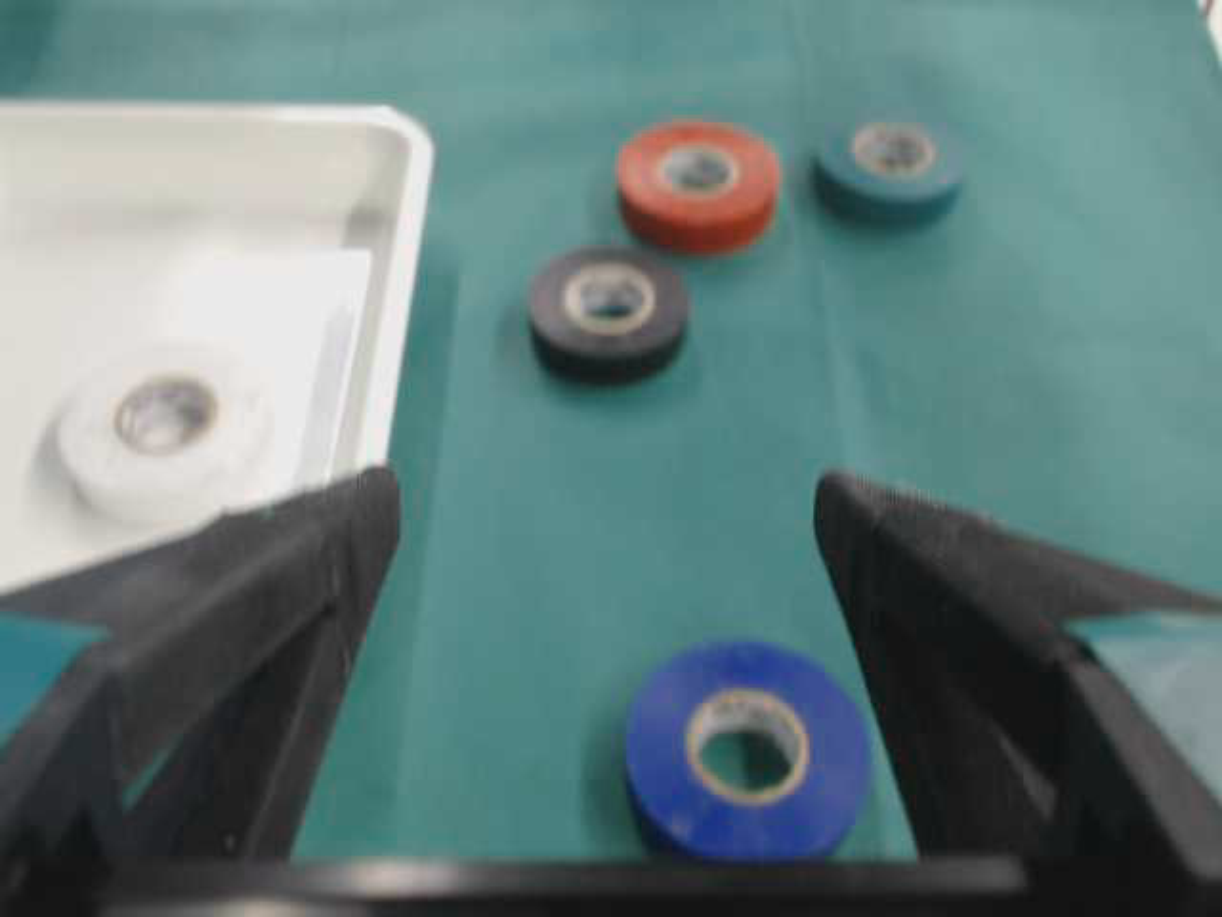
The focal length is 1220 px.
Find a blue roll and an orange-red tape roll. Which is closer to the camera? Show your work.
Blue roll: pixel (718, 688), depth: about 38.6 cm
Orange-red tape roll: pixel (697, 180), depth: about 55.9 cm
Comparison: 38.6 < 55.9
Closer to the camera: blue roll
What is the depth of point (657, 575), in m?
0.43
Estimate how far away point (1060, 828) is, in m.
0.10
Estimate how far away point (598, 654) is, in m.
0.41
